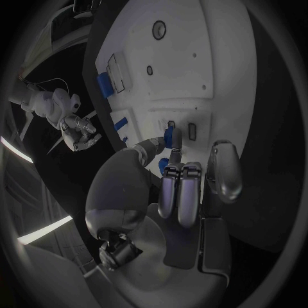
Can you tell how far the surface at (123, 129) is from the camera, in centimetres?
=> About 27.6 cm.
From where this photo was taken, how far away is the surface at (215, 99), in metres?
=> About 0.082 m.
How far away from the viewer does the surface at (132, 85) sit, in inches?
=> About 6.3 in.
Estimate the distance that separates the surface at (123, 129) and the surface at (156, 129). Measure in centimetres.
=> About 15.1 cm.
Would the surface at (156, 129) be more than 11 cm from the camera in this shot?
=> Yes.
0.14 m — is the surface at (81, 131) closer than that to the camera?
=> No.
